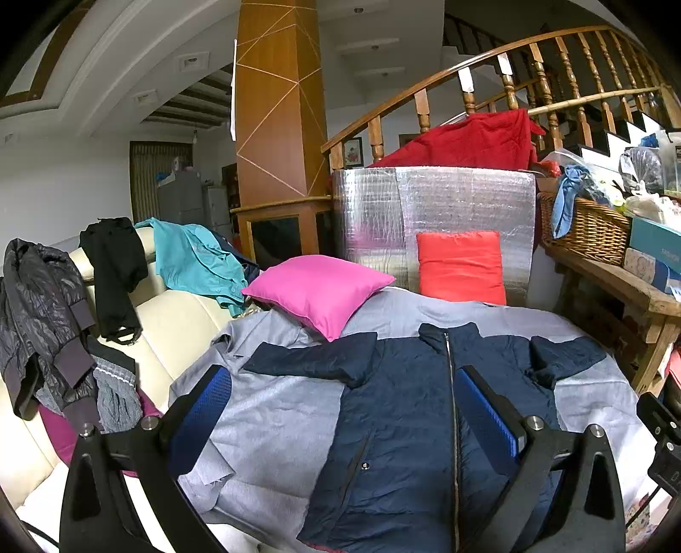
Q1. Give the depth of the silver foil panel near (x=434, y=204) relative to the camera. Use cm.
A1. It's about 108.6 centimetres away.

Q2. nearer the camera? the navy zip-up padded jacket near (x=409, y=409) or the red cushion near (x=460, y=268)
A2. I'd say the navy zip-up padded jacket.

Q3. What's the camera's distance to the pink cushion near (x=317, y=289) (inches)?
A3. Its depth is about 30.5 inches.

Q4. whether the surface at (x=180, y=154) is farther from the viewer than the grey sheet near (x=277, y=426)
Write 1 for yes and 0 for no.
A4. 1

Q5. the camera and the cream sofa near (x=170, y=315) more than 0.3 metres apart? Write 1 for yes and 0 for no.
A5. 1

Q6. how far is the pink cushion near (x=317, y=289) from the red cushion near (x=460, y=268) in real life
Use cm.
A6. They're about 62.6 centimetres apart.

